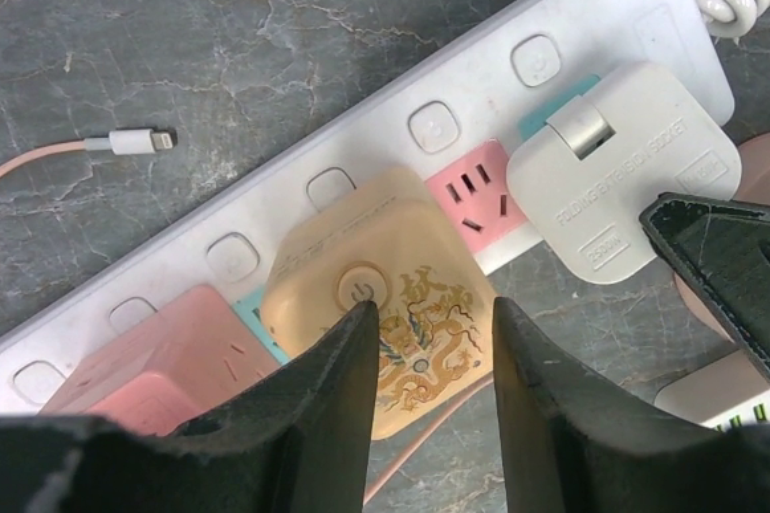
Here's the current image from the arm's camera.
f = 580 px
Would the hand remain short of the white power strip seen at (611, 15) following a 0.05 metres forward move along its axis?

yep

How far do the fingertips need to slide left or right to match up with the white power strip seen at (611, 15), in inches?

right 2.4 inches

